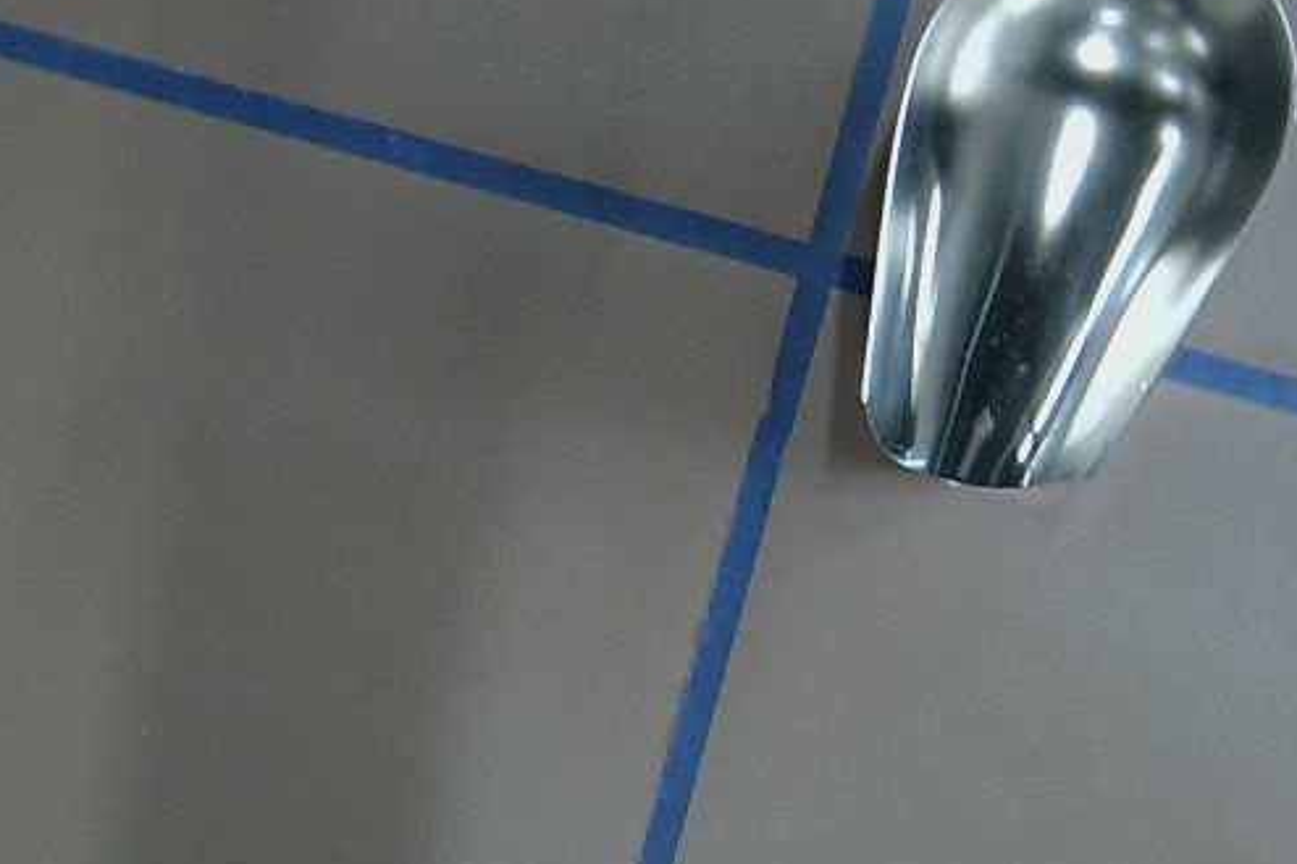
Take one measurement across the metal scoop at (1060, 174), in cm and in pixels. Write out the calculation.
True size ≈ 9.2 cm
Edge pixels: (907, 95), (1225, 259)
Apparent size = √((1225 − 907)² + (259 − 95)²) = 358 px
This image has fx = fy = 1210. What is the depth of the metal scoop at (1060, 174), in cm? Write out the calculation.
Distance = focal length × true size / apparent size = 1210 × 9.2 / 358 = 31.1 cm
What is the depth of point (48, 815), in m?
0.348
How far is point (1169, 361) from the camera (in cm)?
32.1
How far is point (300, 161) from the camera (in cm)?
34.2
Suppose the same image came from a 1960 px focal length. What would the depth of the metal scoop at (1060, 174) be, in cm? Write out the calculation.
Distance = focal length × true size / apparent size = 1960 × 9.2 / 358 = 50.4 cm
